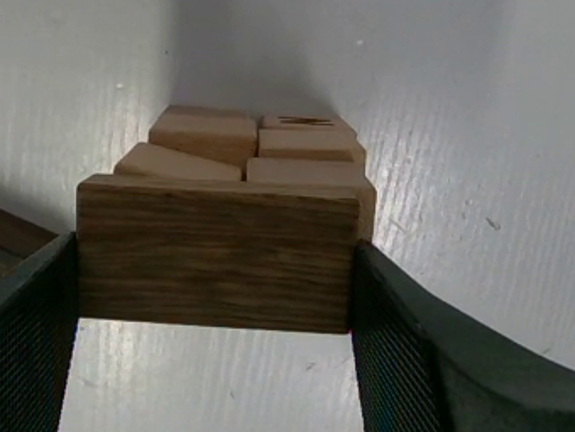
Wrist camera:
Point (188,100) vs point (405,402): is the first one farther from the camera?
yes

Assess if point (205,271) is at a larger distance from the camera than point (210,366).
no

Distance of point (210,366) relative to point (224,155)?
115 millimetres

How far apart, point to point, are point (188,100) and point (405,402)?
158 millimetres

Which is nearer to us in this shot, point (224,155) or point (432,171)?
point (224,155)

Let me know the depth of point (535,244).
258 millimetres

